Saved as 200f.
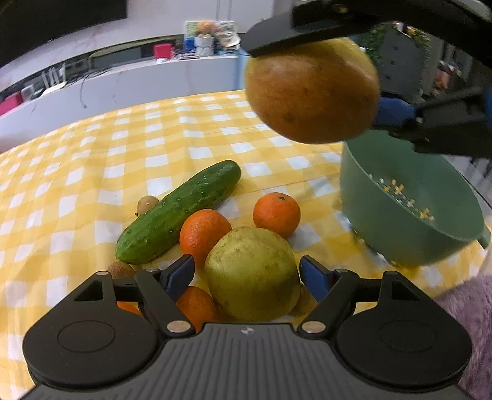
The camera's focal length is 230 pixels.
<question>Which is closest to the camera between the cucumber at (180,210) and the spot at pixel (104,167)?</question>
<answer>The cucumber at (180,210)</answer>
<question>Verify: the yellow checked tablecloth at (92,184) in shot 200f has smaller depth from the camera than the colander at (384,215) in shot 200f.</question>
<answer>No</answer>
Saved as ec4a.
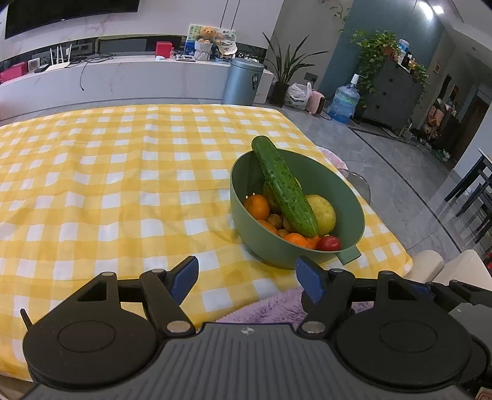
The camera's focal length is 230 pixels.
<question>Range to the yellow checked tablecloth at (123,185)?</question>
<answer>~32.4 centimeters</answer>
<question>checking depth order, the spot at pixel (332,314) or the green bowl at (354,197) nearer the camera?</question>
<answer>The spot at pixel (332,314)</answer>
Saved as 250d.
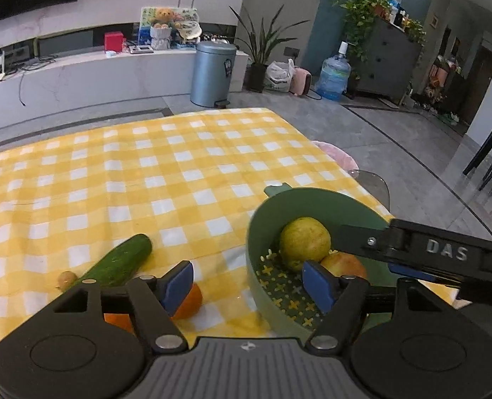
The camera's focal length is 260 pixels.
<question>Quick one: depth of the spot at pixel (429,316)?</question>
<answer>~6.0 centimeters</answer>
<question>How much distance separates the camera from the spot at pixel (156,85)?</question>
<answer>~150.6 centimeters</answer>
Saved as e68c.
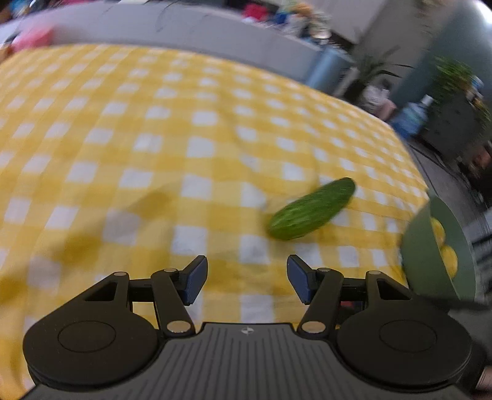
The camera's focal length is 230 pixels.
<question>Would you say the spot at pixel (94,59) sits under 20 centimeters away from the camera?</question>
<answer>No</answer>
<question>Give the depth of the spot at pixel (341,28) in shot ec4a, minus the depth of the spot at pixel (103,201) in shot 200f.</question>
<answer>149.0 centimeters</answer>
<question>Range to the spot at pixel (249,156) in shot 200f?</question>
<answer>~31.2 centimeters</answer>
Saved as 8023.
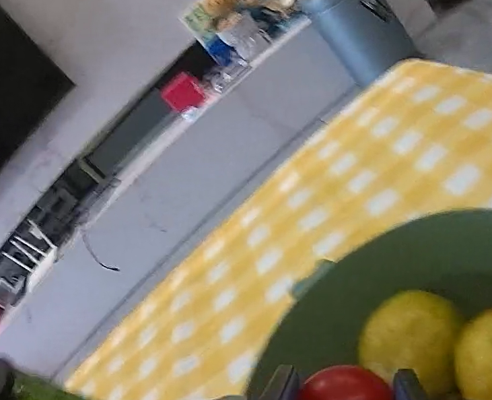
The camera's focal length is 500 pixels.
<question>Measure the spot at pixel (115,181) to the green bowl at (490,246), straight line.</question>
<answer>~182.1 centimeters</answer>
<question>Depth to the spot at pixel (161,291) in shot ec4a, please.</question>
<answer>~8.0 centimeters</answer>
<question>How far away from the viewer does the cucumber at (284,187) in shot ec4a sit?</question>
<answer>~29.1 centimeters</answer>
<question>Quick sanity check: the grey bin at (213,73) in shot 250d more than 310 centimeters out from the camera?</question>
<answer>No</answer>
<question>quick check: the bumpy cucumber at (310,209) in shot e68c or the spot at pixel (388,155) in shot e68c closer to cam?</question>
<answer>The bumpy cucumber at (310,209) in shot e68c</answer>
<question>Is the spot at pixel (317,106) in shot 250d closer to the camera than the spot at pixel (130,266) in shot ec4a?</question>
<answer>No</answer>
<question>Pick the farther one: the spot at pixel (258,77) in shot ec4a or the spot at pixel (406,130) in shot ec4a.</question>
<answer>The spot at pixel (406,130) in shot ec4a</answer>
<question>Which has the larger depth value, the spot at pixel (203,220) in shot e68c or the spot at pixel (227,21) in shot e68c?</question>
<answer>The spot at pixel (227,21) in shot e68c</answer>
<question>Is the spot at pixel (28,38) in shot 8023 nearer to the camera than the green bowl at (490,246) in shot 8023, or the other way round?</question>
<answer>The green bowl at (490,246) in shot 8023</answer>
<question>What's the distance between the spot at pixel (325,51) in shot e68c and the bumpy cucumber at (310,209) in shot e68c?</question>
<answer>~154.9 centimeters</answer>
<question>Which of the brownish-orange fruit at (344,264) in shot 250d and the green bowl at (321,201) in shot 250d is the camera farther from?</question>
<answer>The green bowl</answer>
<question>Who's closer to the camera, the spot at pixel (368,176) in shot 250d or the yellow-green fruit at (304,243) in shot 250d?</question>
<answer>The yellow-green fruit at (304,243) in shot 250d</answer>
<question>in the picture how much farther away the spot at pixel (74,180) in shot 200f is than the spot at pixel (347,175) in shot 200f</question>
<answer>~4.8 centimeters</answer>
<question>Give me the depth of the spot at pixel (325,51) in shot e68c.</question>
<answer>~125.6 centimeters</answer>
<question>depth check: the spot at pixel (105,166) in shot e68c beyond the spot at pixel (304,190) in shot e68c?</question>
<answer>No</answer>
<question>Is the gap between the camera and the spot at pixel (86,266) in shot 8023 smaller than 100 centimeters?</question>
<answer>No</answer>
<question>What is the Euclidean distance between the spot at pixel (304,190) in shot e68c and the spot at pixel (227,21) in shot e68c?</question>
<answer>~146.7 centimeters</answer>
